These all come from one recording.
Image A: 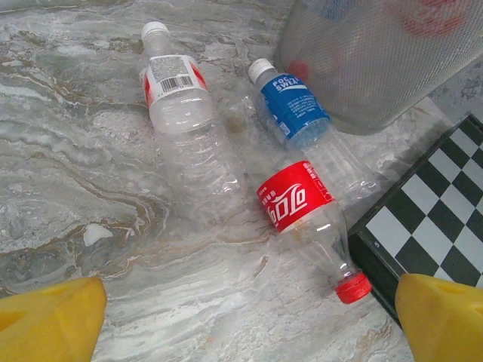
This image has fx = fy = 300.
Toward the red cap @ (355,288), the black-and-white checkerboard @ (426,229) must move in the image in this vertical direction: down.
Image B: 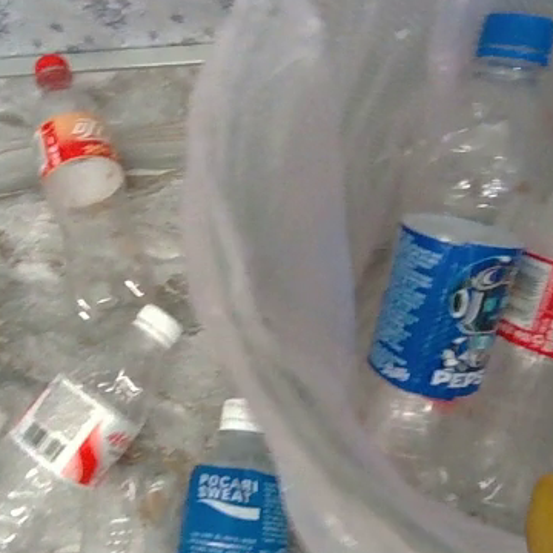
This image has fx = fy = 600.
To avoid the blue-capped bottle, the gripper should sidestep left.
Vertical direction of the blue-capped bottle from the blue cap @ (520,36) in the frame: down
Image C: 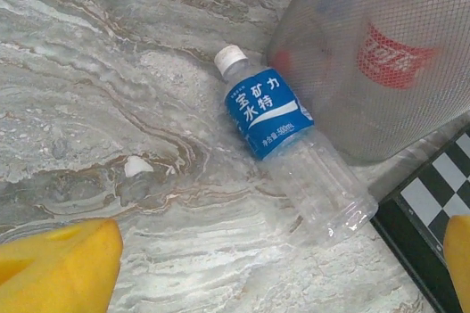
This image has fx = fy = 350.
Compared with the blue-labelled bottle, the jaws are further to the left in the image.
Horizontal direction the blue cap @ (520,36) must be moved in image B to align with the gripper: left.
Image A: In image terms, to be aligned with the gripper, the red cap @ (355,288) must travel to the left.
